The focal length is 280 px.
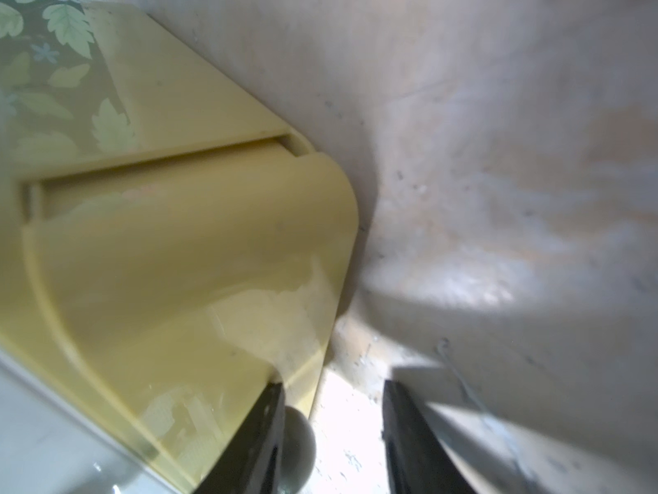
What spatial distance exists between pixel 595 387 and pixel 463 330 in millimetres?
23

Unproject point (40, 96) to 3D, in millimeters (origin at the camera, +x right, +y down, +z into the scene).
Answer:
(-73, -36, 68)

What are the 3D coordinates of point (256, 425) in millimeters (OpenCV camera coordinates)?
(-19, 43, 73)

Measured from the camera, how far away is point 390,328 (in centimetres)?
8.9

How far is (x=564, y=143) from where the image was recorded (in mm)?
42

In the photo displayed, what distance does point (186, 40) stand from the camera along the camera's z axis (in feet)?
0.431

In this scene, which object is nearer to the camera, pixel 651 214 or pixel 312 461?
pixel 651 214

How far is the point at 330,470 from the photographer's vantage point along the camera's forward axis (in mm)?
190

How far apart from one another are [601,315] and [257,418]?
7.8 centimetres

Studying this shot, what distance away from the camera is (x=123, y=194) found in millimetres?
52

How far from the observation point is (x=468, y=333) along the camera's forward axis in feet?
0.220

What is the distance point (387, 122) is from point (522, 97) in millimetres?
27

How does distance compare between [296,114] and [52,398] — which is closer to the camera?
[52,398]

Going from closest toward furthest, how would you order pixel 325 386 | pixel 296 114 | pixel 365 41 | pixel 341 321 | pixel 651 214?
pixel 651 214, pixel 365 41, pixel 296 114, pixel 341 321, pixel 325 386

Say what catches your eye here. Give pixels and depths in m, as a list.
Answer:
- grey knob [298,445]: 0.099 m
- drawer [174,257]: 0.050 m

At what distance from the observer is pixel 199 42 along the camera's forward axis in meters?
0.123

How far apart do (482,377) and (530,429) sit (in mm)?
13

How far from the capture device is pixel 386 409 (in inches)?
3.60
